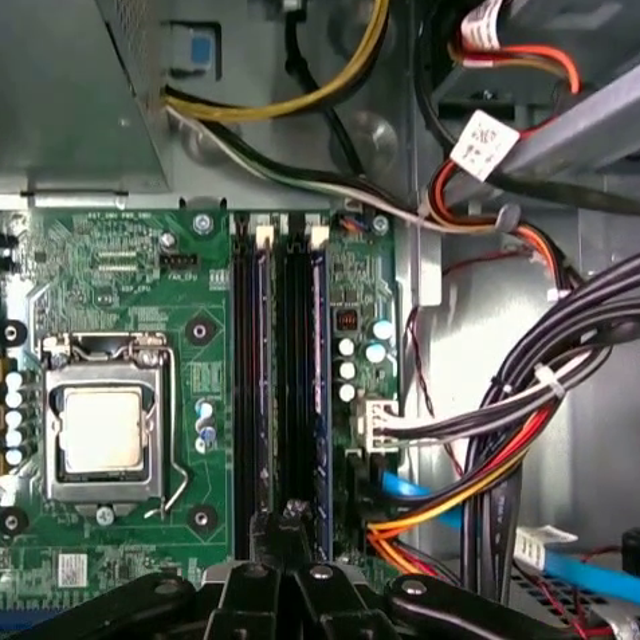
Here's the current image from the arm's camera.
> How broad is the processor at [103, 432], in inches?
1.3 inches
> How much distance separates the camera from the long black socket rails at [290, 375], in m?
0.208 meters
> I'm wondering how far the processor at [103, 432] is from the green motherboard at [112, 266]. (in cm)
6.6 centimeters
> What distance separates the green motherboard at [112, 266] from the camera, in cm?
21.4 centimeters
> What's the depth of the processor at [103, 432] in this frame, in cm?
20.6 centimeters
